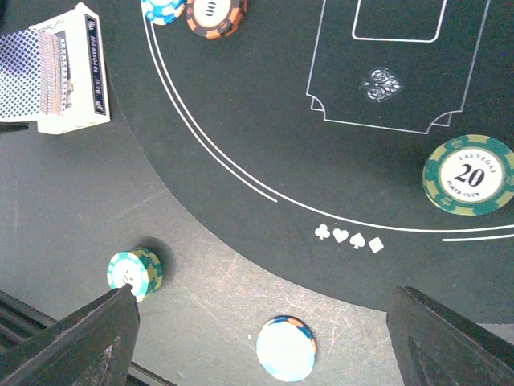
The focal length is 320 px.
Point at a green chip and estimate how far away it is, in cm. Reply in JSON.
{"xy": [468, 173], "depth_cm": 15.4}
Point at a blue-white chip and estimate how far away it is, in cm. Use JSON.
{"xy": [286, 343], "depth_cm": 20.8}
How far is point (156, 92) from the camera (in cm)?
24.1
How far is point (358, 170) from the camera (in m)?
0.19
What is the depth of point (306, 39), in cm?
19.7
